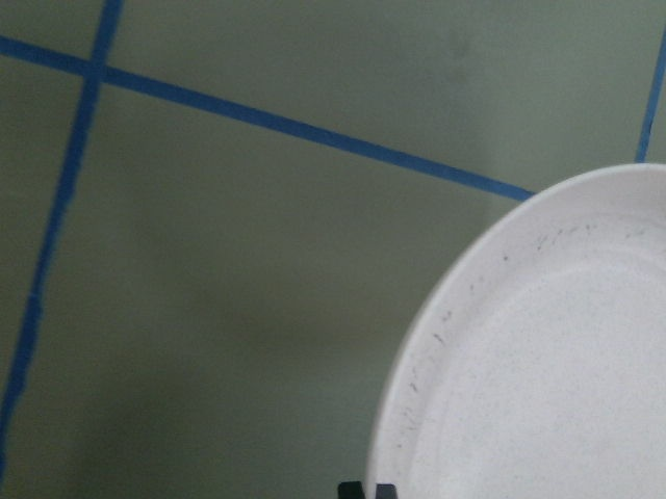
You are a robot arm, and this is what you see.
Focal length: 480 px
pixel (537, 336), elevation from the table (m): 0.167
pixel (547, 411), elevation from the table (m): 0.170
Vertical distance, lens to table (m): 0.328
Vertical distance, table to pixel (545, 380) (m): 0.168
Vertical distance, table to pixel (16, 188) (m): 0.000
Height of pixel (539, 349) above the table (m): 0.167
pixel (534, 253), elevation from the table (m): 0.170
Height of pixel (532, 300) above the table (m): 0.166
